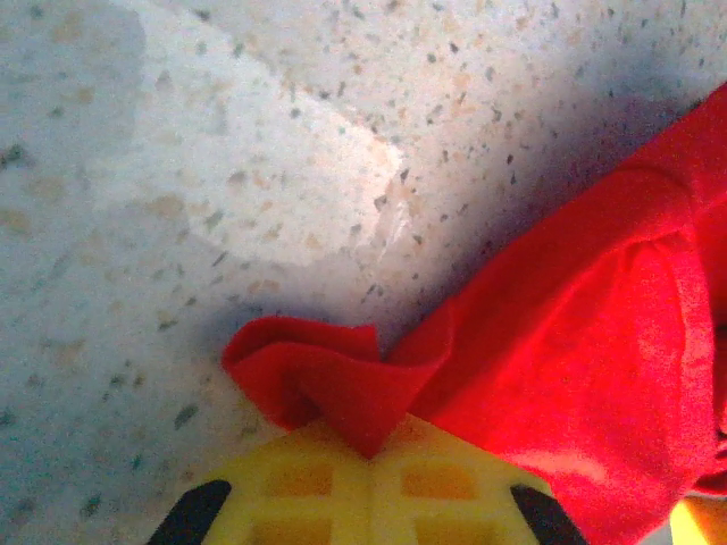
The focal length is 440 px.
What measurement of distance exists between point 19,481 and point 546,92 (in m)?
0.119

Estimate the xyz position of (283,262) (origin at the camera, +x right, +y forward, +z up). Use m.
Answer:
(-0.013, 0.074, 0.002)

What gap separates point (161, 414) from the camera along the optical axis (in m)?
0.070

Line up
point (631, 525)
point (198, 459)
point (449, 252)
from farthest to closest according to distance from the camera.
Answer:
1. point (631, 525)
2. point (449, 252)
3. point (198, 459)

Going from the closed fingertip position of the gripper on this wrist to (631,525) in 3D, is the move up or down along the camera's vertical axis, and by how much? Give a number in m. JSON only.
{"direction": "down", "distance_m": 0.049}

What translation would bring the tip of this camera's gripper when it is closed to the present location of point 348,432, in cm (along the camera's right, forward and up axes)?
(-0.4, -2.1, 0.8)

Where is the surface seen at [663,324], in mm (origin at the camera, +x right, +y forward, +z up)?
(87, 126, -15)

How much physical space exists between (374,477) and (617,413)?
0.095 m

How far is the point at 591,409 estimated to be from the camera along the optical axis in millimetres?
119

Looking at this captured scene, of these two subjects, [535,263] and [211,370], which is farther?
[535,263]

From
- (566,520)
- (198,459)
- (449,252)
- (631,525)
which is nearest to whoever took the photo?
(566,520)

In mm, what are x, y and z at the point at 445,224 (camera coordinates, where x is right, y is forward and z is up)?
(17, 94, 10)

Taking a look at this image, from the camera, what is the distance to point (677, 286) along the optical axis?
12.4cm

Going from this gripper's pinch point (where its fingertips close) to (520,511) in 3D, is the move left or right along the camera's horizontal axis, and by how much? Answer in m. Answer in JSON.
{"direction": "right", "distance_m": 0.019}

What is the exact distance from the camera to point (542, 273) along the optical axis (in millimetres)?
94

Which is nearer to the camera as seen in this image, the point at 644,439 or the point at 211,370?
the point at 211,370

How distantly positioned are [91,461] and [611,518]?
0.486ft

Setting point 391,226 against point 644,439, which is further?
point 644,439

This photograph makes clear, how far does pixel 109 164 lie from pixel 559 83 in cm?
9.4

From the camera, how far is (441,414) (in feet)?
0.297

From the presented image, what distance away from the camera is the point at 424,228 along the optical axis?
9.0 centimetres

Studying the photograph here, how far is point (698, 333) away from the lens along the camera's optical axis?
13.3 cm

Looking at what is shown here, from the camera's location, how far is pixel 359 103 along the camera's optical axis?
7.2 cm

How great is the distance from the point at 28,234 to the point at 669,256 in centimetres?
14.0

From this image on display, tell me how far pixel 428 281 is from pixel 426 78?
41 mm

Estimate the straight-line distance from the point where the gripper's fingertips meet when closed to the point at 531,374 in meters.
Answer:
0.040

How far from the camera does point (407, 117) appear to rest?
7.9 cm
